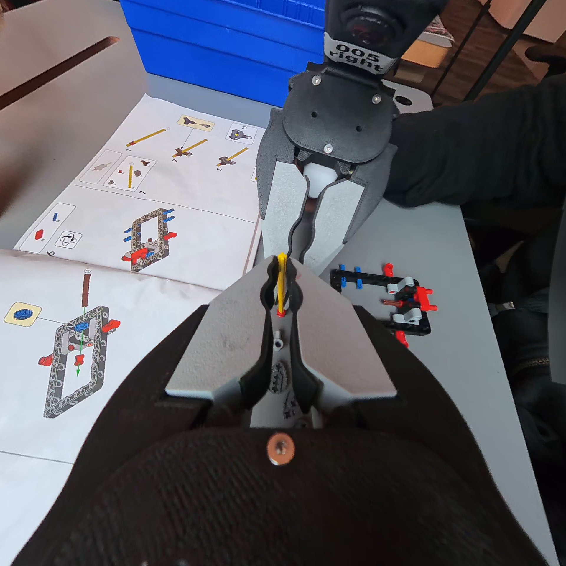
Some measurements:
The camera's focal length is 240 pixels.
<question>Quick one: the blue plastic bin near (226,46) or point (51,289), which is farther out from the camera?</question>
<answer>the blue plastic bin near (226,46)</answer>
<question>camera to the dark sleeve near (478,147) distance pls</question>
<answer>27.1 centimeters</answer>
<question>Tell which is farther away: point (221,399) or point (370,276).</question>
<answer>point (370,276)</answer>
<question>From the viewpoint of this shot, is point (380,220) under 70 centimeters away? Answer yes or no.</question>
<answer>yes</answer>
